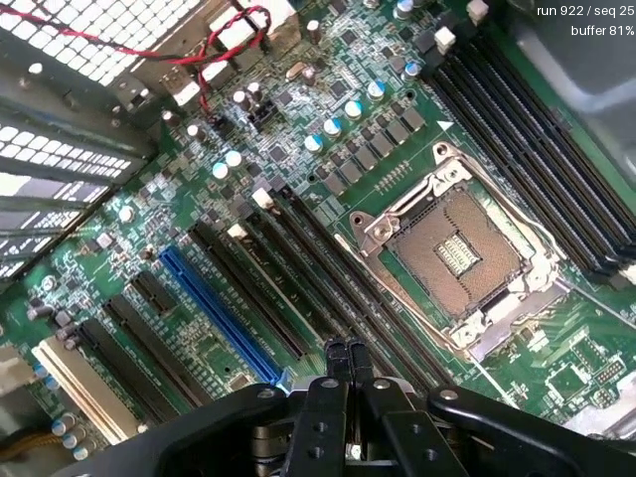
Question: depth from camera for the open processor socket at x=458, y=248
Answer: 20.5 cm

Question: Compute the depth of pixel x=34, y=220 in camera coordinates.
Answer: 18.1 cm

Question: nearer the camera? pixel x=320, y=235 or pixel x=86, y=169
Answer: pixel x=86, y=169

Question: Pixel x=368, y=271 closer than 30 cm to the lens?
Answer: yes

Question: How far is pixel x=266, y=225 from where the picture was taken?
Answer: 20.3 cm

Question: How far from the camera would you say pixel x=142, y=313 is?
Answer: 21.4 cm

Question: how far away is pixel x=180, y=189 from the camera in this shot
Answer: 20.9 cm

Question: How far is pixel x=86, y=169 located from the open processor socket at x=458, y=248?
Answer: 18.2 cm

